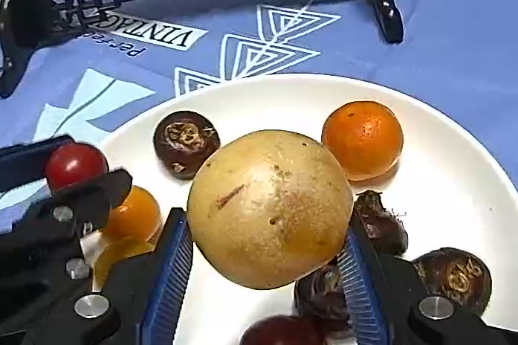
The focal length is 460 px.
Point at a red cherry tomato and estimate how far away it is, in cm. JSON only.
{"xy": [75, 164], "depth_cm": 17.2}
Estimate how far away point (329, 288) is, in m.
0.182
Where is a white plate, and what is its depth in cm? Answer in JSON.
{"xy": [487, 194], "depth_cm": 21.3}
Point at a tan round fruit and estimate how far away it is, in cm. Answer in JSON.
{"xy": [269, 221], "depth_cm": 9.7}
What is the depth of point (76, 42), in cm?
44.5
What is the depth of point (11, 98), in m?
0.397
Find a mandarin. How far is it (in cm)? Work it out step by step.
Position in the image: (361, 138)
Edge pixels: (342, 105), (390, 174)
Span in pixels = sqrt((390 - 342)^2 + (174 - 105)^2) = 84 px
Real span: about 4.6 cm
Distance = focal length * real span / span in pixels = 460 * 4.6 / 84 = 25.2 cm
